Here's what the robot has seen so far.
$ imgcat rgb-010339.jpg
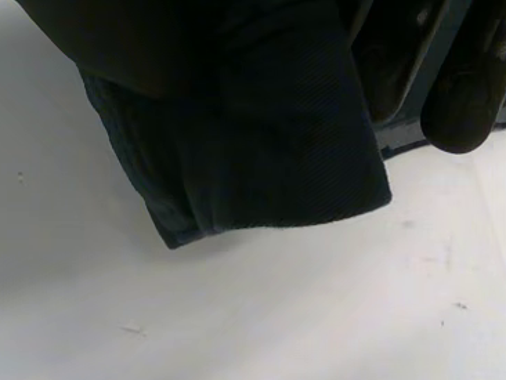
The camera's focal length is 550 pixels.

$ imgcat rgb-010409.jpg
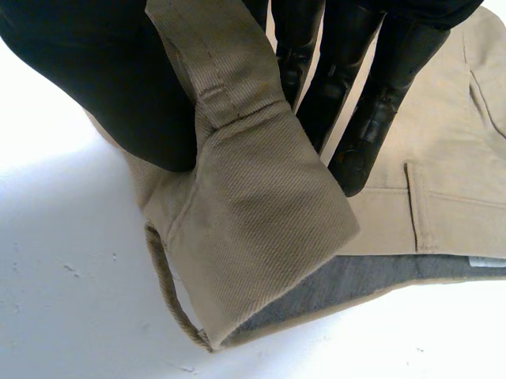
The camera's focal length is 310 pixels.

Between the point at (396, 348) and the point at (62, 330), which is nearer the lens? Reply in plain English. Closer: the point at (62, 330)
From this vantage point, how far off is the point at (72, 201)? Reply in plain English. Depth: 13.1 centimeters.
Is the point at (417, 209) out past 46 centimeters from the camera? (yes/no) No.
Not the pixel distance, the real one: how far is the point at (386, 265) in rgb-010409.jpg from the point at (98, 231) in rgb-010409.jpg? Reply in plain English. Best guess: 15.7 centimeters.
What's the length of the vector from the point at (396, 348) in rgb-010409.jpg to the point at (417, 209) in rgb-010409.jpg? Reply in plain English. Roughly 8.6 centimeters.
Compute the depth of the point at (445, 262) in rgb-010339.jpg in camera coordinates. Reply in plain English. Roughly 23.4 centimeters from the viewpoint.
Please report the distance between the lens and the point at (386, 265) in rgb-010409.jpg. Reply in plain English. 18.3 centimeters or so.
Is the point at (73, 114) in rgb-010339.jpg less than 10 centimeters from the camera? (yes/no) No.
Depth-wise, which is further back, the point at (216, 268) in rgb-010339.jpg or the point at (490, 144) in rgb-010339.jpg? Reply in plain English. That's the point at (490, 144) in rgb-010339.jpg.
